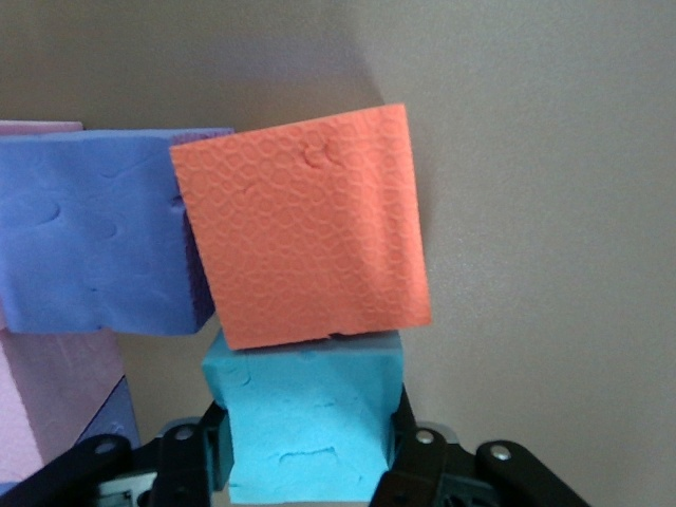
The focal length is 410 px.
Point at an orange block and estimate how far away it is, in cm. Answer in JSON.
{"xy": [303, 208], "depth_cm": 10.4}
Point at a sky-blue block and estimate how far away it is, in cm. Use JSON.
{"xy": [311, 406], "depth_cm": 12.6}
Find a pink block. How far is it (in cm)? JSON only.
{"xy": [57, 377], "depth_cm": 14.8}
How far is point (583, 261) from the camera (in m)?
0.166
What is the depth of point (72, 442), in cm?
15.5
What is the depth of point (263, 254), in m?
0.108
